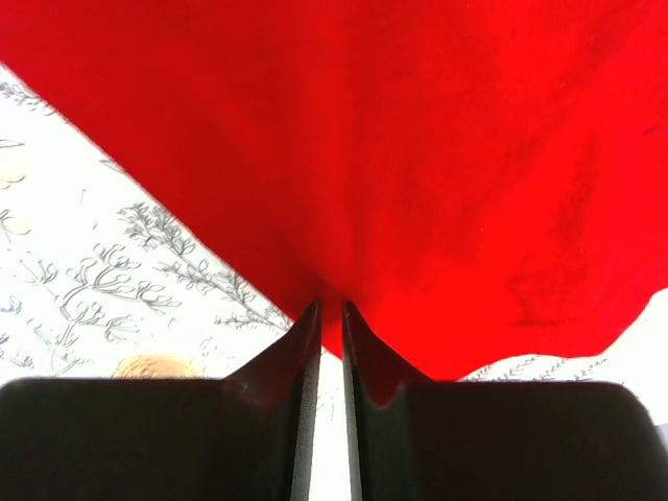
- nearer the camera? pixel column 508, row 307 or pixel column 34, row 271
- Pixel column 34, row 271
- How far is pixel column 22, row 263 away from pixel column 553, row 247?
- ~17.4 centimetres
- Can you tell how far pixel column 391, row 287 is from the camera?
- ~14.6 centimetres
- what is distance between pixel column 34, row 271 and pixel column 508, row 307
- ~16.7 centimetres
- Estimate how far from the lens pixel column 578, row 251 is.
- ~14.1 centimetres
